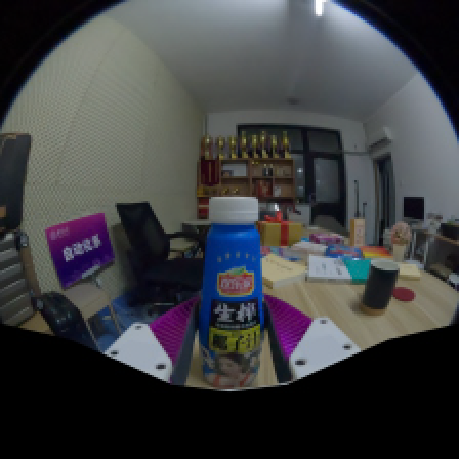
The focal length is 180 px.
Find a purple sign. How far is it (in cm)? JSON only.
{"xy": [78, 246], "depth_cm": 87.7}
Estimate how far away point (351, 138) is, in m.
2.949
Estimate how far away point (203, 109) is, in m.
3.153
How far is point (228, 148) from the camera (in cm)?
327.9
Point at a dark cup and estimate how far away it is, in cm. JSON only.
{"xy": [378, 273], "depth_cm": 24.3}
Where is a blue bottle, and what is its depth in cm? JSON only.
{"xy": [232, 320], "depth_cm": 10.4}
